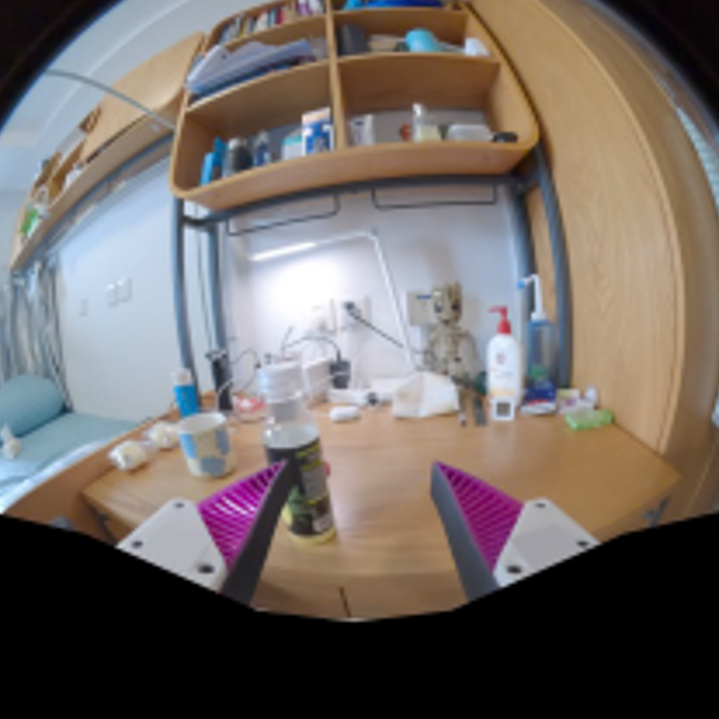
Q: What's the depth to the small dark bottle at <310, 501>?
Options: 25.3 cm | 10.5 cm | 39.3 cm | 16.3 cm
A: 25.3 cm
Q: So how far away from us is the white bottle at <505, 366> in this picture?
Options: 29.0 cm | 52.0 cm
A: 52.0 cm
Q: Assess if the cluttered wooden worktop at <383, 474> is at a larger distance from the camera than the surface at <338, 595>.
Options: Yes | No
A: Yes
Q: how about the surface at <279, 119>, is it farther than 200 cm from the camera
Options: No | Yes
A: No
